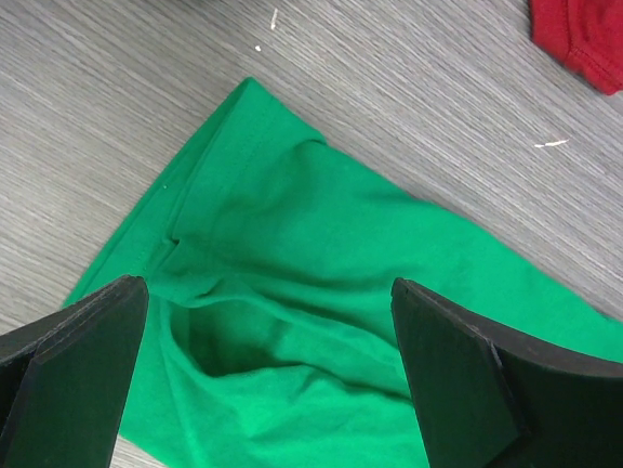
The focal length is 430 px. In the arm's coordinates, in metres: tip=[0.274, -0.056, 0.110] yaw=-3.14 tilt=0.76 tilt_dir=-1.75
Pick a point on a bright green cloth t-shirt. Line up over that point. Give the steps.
Bright green cloth t-shirt: pixel (270, 245)
Going straight down, the gripper lands at: (241, 248)
Gap right in the picture ≈ 0.017 m
Gap up in the picture ≈ 0.002 m
Picture right, in the arm's axes = (cos(yaw), sin(yaw)) = (cos(-3.14), sin(-3.14)) = (-1.000, -0.002)
Picture up, in the arm's axes = (-sin(yaw), cos(yaw)) = (0.002, -1.000)
Move = gap right × picture right + gap up × picture up = 0.017 × (-1.000, -0.002) + 0.002 × (0.002, -1.000) = (-0.017, -0.002) m
New position = tip + move = (0.274, -0.056) + (-0.017, -0.002) = (0.257, -0.058) m
Length of the move = √((-0.017)² + (-0.002)²) = 0.017 m
Lined up before the move (within 0.02 m)? 0.017 < 0.02, so yes
